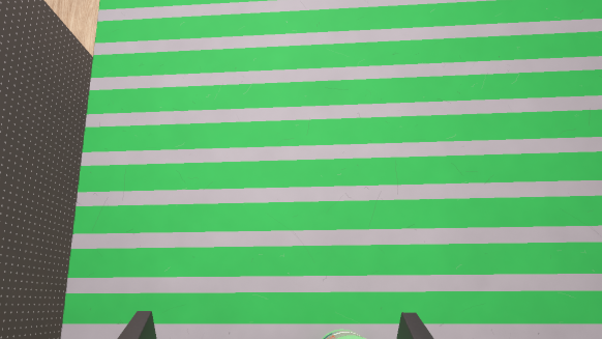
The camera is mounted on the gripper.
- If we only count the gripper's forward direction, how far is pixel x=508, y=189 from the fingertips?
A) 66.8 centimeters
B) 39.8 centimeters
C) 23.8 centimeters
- C
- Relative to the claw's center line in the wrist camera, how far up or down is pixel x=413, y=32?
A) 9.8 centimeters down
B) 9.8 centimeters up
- B
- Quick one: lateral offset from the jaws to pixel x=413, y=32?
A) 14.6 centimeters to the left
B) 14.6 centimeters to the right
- B
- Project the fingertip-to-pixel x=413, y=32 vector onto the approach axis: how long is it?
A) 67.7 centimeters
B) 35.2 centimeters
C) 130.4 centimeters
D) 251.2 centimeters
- B
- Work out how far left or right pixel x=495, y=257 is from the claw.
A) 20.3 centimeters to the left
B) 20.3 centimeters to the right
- B
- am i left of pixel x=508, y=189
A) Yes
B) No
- A
